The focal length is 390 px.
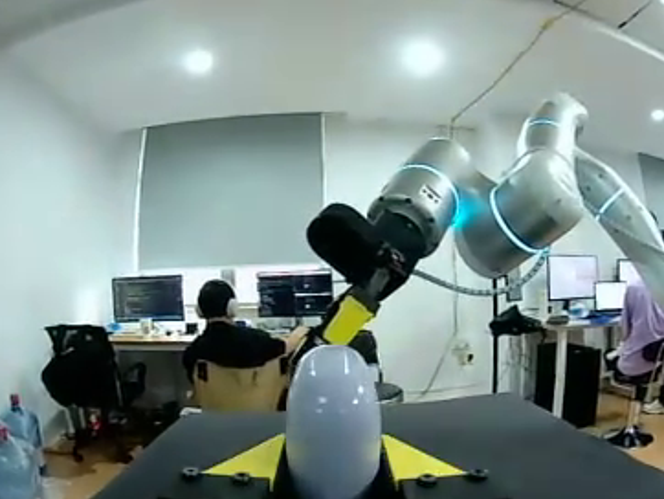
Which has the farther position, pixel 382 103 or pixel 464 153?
pixel 382 103

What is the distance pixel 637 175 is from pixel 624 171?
8.36 inches

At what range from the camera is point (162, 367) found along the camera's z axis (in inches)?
102.43

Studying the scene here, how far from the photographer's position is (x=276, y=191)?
9.965 feet

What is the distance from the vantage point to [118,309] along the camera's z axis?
256.1cm

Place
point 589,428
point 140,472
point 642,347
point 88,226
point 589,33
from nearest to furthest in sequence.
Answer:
1. point 140,472
2. point 642,347
3. point 589,33
4. point 589,428
5. point 88,226

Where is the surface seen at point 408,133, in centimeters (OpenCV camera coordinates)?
(64.1, -100.3, 315.6)

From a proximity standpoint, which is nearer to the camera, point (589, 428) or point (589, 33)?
point (589, 33)

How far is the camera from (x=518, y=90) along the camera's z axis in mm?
2563

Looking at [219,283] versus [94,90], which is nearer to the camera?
[219,283]

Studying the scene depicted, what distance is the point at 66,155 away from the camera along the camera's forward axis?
2342 mm

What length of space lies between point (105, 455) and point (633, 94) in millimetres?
4539

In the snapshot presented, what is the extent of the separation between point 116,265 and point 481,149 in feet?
10.808

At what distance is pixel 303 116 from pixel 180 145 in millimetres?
1073

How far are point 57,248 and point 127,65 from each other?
1.339 meters

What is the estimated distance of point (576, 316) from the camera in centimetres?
223.6

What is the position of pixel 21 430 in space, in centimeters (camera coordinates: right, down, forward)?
(-154.8, 83.0, 128.3)

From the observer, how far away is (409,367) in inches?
114.61

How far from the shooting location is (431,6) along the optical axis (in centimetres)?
173.7

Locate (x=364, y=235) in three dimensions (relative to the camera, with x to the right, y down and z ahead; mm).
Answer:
(32, -14, 386)

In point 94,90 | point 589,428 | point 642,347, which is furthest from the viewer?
point 94,90

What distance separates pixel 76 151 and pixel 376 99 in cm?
238.4

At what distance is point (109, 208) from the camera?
2.969m
